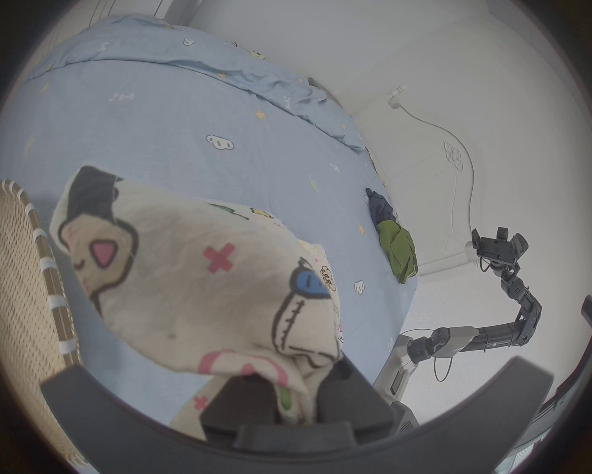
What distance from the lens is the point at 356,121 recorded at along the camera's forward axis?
119.1 cm

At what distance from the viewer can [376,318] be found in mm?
407

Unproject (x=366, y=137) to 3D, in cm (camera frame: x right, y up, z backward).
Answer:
(59.8, 83.5, -114.2)

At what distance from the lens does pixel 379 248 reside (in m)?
0.58

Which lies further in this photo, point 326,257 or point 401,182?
point 401,182

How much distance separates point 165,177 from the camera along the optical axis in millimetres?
172

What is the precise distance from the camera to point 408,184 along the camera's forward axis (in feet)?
3.15

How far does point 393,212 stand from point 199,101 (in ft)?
3.82

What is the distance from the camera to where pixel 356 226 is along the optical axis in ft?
1.63

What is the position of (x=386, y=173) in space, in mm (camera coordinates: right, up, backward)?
(688, 482, -1068)

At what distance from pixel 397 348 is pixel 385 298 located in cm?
18.2

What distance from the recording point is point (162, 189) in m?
0.17

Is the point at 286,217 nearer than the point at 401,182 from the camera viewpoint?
Yes

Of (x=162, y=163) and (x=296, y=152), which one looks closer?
(x=162, y=163)

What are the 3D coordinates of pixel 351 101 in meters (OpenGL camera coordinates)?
(0.560, 1.370, -1.260)

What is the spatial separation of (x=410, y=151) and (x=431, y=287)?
951 mm

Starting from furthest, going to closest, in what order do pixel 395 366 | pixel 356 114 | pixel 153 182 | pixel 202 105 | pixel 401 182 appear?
pixel 356 114 > pixel 401 182 > pixel 395 366 > pixel 202 105 > pixel 153 182

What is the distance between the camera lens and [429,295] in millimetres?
812

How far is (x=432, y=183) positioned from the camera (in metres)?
0.84

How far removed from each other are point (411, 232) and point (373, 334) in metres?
0.91

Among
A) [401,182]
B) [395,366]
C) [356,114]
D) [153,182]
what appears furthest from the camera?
[356,114]

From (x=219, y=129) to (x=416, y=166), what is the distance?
1.22m

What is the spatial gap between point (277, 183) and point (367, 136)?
1.27 metres
